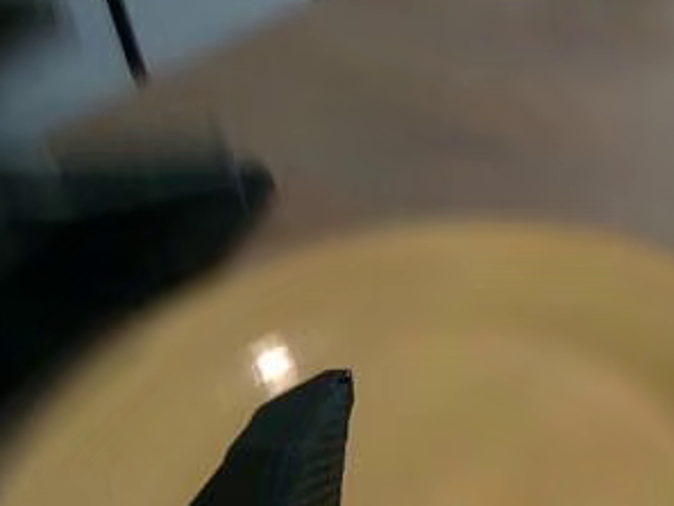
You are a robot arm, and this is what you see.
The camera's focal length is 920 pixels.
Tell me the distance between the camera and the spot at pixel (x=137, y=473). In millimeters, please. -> 221 millimetres, roughly.
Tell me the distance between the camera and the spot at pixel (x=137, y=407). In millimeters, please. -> 238 millimetres, roughly.
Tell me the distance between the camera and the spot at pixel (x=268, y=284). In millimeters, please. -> 271 millimetres, roughly.
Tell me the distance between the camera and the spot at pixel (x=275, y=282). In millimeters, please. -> 271 millimetres, roughly.
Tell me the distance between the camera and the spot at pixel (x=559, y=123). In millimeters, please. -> 343 millimetres, roughly.
